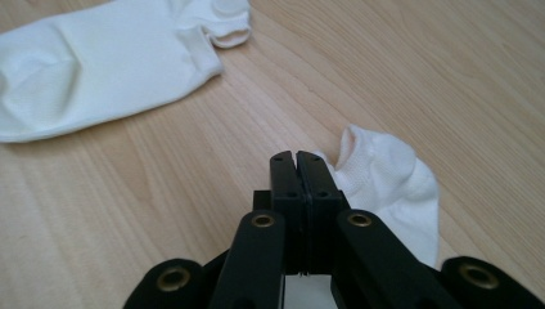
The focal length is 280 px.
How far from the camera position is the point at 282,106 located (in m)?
0.17

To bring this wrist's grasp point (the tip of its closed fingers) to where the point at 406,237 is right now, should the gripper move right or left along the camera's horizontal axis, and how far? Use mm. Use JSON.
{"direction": "right", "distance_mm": 55}

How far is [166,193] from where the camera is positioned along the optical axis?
0.13m

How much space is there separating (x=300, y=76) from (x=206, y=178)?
0.09 metres

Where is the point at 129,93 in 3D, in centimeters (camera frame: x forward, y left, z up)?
(14.9, 7.7, 3.3)

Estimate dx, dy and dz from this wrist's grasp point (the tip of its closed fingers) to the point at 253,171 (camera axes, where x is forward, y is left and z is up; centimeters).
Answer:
(3.4, 1.8, -0.3)

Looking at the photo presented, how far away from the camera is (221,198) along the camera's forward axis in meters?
0.14

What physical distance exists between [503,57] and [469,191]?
138 mm

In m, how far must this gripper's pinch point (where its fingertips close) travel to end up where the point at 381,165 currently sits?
0.05

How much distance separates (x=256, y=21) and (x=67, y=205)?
0.516 ft

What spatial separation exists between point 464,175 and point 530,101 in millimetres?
102

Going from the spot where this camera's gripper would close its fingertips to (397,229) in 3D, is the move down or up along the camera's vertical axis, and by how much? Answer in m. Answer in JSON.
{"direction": "down", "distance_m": 0.029}

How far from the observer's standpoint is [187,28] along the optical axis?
17.7 cm

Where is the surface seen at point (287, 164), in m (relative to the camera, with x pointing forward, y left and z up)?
(0.094, -0.005, -0.003)

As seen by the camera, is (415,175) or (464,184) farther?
(464,184)

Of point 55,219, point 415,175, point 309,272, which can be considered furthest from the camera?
point 415,175

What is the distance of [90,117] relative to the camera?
0.14 metres

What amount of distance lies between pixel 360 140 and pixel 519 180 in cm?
12.3

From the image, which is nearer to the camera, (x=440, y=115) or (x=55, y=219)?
(x=55, y=219)

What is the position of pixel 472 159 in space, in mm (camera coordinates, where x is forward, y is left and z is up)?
(176, -127, -3)

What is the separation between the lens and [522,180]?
0.18m

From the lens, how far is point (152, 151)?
14.1 cm

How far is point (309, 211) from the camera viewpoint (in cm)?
7.7

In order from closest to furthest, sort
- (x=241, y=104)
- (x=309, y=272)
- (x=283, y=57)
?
(x=309, y=272), (x=241, y=104), (x=283, y=57)

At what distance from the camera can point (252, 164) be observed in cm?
14.7

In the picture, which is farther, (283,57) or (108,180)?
(283,57)

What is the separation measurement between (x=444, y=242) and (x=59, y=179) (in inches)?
7.56
